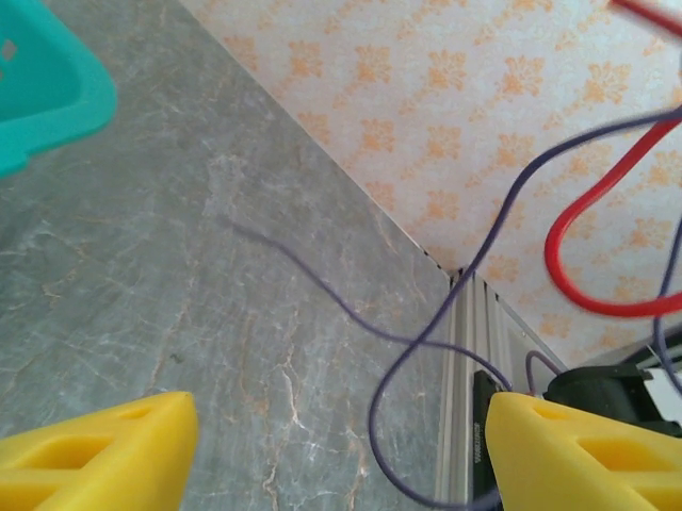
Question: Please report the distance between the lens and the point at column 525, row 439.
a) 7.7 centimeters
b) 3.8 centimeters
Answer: a

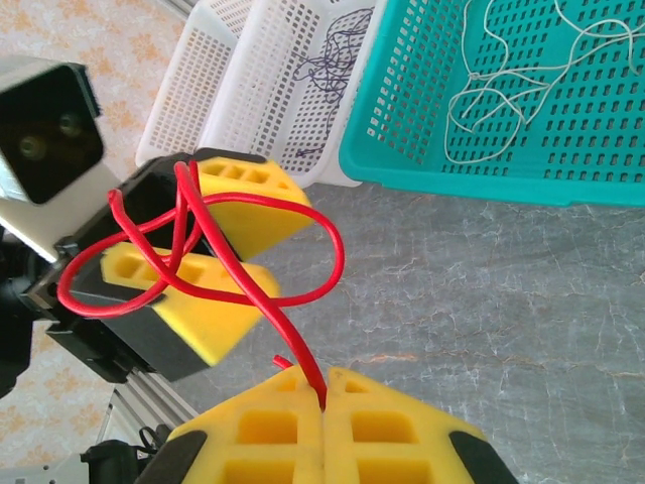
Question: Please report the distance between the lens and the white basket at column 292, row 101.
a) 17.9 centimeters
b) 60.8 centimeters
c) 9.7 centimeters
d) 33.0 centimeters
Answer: b

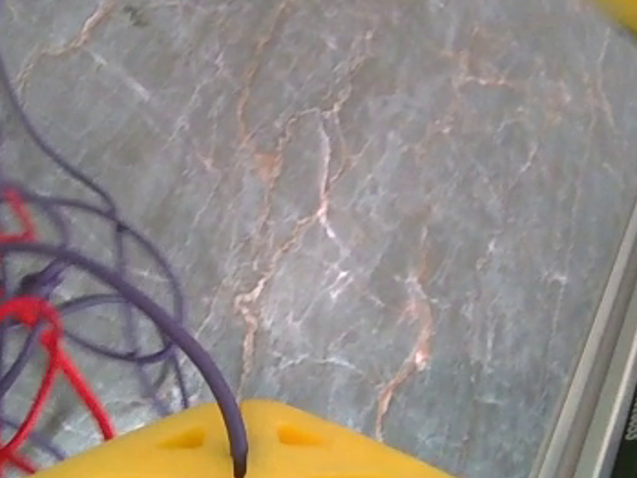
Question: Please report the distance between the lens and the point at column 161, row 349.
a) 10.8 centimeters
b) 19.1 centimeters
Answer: b

